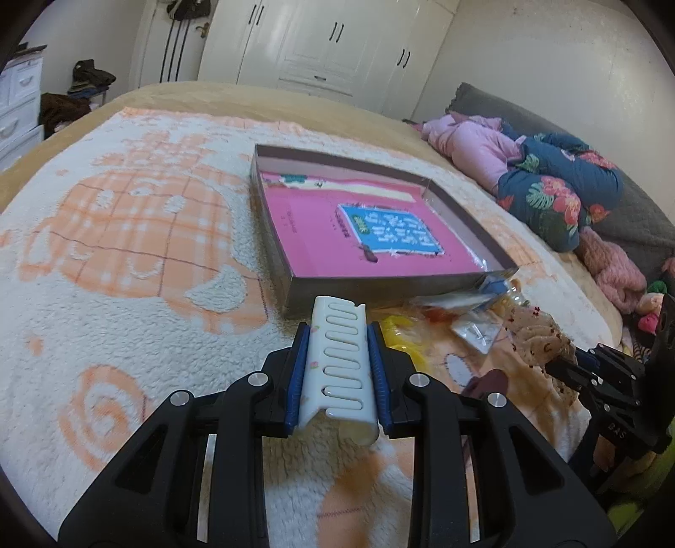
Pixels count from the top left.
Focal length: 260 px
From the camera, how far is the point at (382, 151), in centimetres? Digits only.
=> 60.0
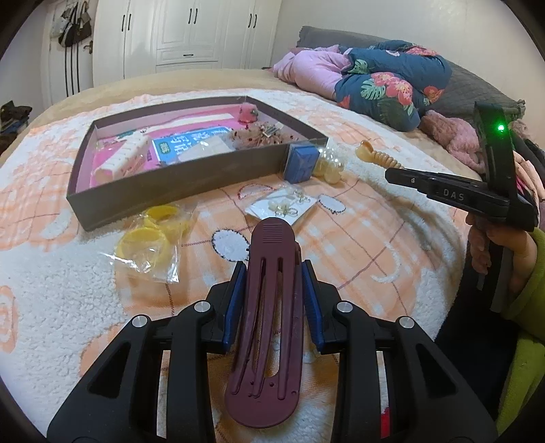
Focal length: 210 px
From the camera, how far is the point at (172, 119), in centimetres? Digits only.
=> 31.3
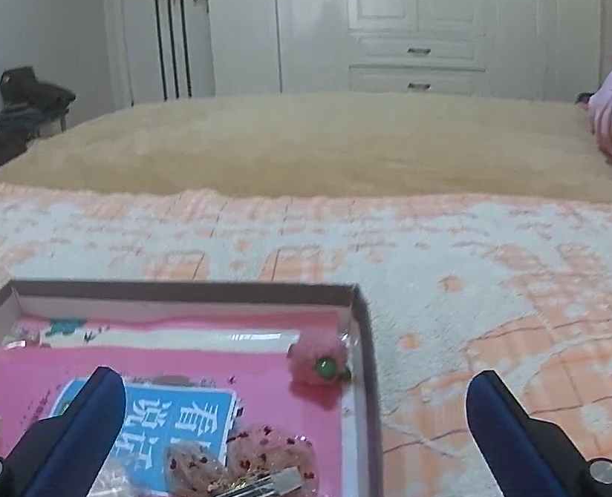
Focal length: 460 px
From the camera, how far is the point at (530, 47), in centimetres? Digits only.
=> 224.4
